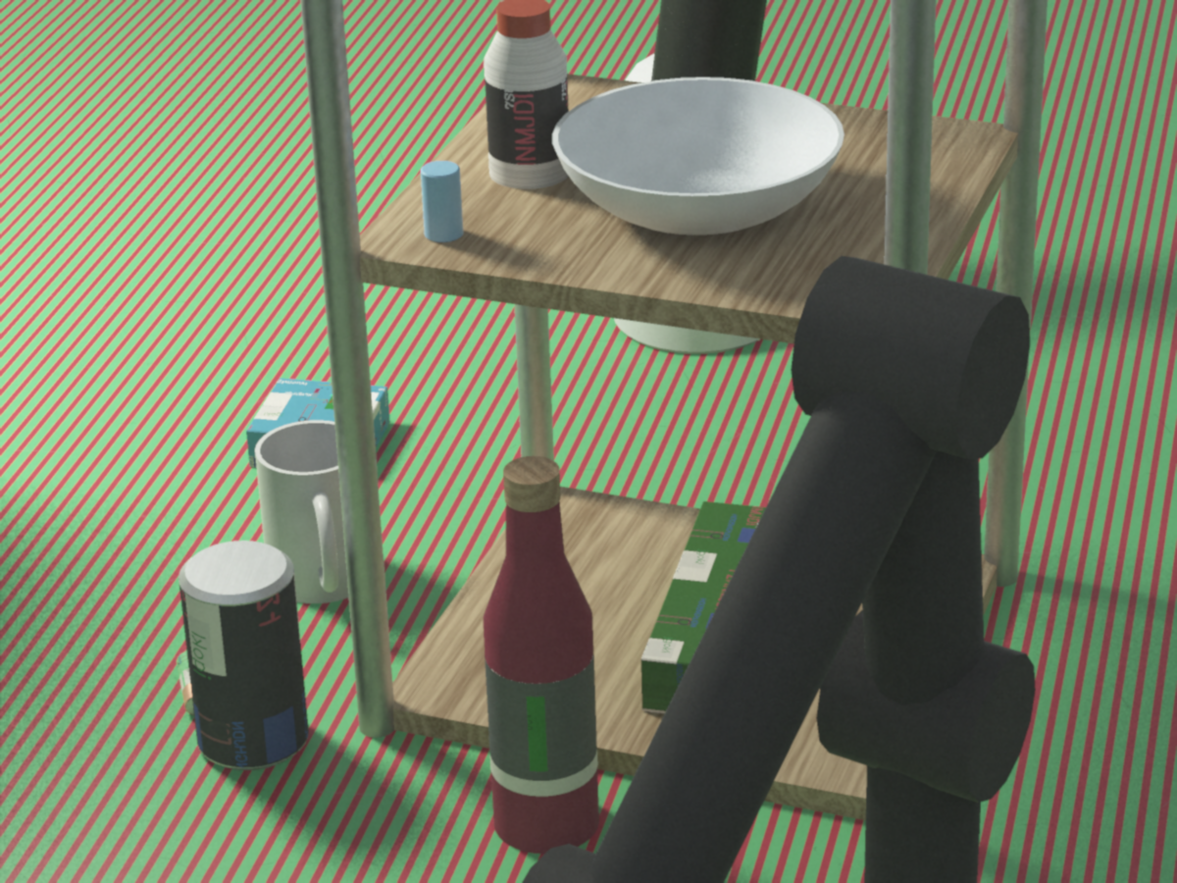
Q: What depth does the camera see the mug at 304,506 at? (in meters) No need to be exact.
A: approx. 1.9 m
Q: What depth does the camera see the cylinder at 441,201 at? (in meters) No need to be exact.
A: approx. 1.6 m
Q: What depth does the camera see point 843,81 at? (in meters) No need to be exact.
A: approx. 2.6 m
Q: What depth does the camera see the bowl at 698,152 at? (in meters) No need to be exact.
A: approx. 1.7 m
Q: What depth does the camera see the bottle at 539,675 at? (in meters) No need to be exact.
A: approx. 1.6 m
